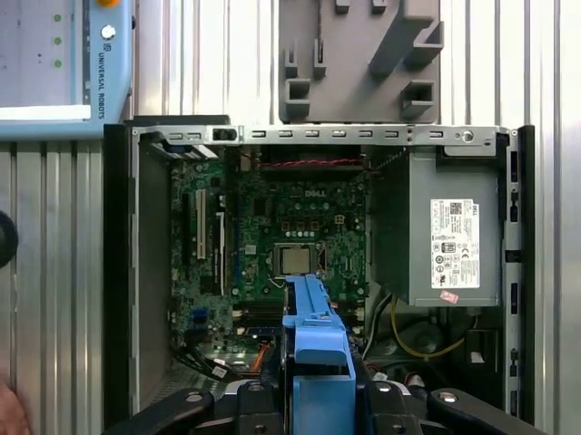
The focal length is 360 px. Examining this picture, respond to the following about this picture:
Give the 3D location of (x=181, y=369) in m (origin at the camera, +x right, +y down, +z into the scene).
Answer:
(-0.136, 0.184, 0.449)

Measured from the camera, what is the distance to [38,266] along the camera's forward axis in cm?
46.7

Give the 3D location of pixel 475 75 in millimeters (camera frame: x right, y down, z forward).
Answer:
(245, -194, 470)

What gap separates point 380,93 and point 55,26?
0.409 m

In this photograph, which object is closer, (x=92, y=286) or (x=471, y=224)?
(x=471, y=224)

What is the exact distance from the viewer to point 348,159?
12.17 inches

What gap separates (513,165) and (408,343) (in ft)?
0.837

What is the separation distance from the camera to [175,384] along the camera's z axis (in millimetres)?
408

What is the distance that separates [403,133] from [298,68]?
0.218m

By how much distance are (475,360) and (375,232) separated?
17.8 centimetres

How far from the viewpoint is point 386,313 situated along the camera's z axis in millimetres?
457

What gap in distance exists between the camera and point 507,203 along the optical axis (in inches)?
11.86

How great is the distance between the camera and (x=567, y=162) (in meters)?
0.469

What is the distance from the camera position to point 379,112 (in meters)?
0.462

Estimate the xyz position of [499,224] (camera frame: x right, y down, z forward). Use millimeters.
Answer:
(183, 2, 310)

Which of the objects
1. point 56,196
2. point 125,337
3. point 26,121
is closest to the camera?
point 125,337

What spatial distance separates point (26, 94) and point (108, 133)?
241mm

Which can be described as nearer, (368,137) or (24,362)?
(368,137)

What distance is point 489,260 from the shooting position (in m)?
0.311

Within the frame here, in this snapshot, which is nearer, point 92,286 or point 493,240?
point 493,240

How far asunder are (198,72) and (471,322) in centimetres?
44.4

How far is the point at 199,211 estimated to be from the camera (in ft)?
1.442

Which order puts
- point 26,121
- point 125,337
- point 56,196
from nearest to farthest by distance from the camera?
point 125,337 < point 26,121 < point 56,196
